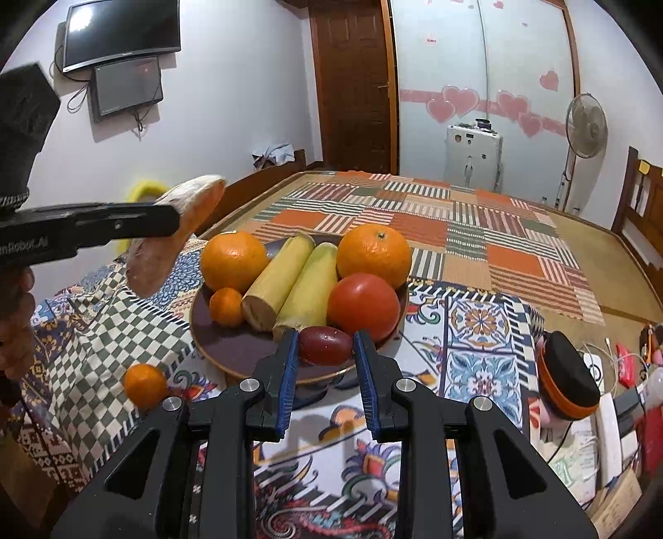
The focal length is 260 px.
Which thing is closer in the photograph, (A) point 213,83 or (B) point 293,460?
(B) point 293,460

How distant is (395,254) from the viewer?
0.190 metres

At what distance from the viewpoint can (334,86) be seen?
7.115ft

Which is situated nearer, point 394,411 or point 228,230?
point 394,411

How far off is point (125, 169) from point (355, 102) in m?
2.220

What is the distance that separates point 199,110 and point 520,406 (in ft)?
6.011

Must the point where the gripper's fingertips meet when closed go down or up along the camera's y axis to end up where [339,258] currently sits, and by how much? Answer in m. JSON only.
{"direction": "up", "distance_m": 0.050}

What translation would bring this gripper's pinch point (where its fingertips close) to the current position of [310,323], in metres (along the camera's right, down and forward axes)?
(-0.010, -0.005, 0.034)

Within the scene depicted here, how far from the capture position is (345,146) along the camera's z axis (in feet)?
8.358

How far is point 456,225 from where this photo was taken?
28.91 inches

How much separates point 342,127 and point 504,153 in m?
1.690

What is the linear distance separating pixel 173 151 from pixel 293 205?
903 mm

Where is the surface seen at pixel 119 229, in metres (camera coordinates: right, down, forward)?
(-0.102, -0.022, 0.096)

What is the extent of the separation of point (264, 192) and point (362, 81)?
75.98 inches

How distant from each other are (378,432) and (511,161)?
2146 millimetres

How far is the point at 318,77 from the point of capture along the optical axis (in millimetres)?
2147

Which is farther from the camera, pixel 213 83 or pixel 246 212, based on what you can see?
pixel 213 83

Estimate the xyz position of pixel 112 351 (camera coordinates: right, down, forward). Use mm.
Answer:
(-228, 82, 196)

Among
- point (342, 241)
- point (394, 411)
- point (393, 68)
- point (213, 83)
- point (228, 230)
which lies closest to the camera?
point (394, 411)

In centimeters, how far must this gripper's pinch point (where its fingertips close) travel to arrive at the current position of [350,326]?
3.4

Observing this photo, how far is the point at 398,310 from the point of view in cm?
16.3

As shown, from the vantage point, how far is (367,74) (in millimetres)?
1954

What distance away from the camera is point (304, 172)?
4.396 ft

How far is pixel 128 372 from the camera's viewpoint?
0.143 meters

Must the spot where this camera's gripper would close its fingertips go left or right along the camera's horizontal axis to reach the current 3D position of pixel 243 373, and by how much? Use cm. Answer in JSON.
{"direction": "left", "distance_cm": 5.4}

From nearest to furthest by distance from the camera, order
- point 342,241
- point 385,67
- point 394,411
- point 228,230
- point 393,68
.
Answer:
point 394,411 → point 342,241 → point 228,230 → point 393,68 → point 385,67

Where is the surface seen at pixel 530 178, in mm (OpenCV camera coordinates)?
(1591, -741, 1391)
